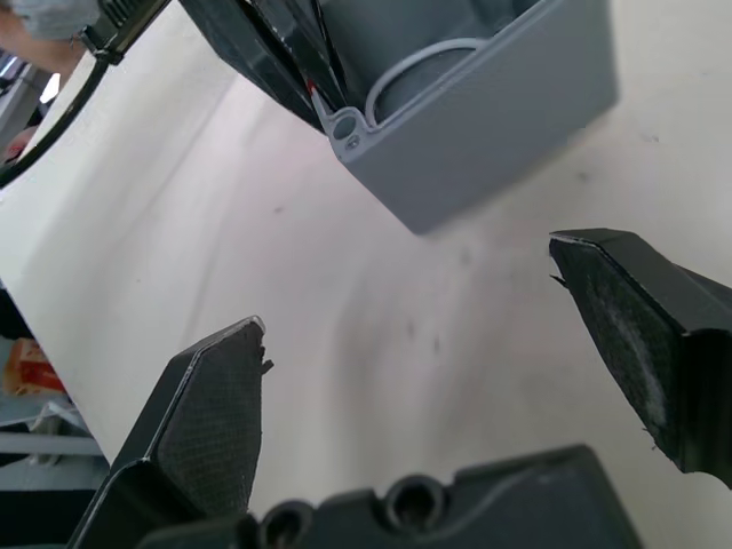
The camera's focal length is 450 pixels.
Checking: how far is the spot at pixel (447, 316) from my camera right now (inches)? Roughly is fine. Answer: 5
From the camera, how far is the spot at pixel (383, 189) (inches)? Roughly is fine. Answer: 4
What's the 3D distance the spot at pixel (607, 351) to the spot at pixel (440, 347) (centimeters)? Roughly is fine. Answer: 5
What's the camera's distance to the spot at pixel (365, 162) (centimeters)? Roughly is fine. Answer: 10
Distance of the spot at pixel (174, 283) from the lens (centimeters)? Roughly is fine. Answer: 22
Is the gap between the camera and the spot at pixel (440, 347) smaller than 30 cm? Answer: Yes
